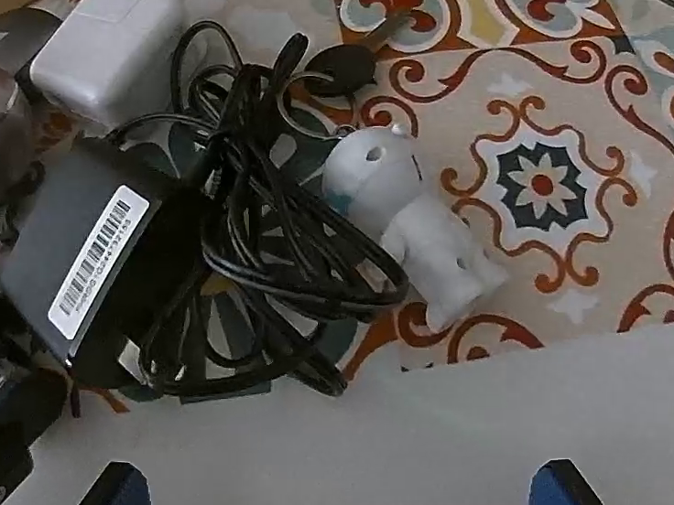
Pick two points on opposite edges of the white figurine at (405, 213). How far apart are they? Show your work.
True size ≈ 4.6 cm
Edges: (345, 138), (477, 303)
Size in the image = sqrt((477 - 345)^2 + (303 - 138)^2) = 211 px
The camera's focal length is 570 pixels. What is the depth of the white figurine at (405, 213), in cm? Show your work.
Distance from the camera = focal length * true size / size in the image = 570 * 4.6 / 211 = 12.4 cm
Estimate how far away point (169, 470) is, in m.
0.138
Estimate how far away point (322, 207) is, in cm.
11.9
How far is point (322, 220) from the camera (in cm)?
11.8
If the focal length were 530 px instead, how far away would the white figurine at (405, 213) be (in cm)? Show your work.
Distance from the camera = focal length * true size / size in the image = 530 * 4.6 / 211 = 11.6 cm
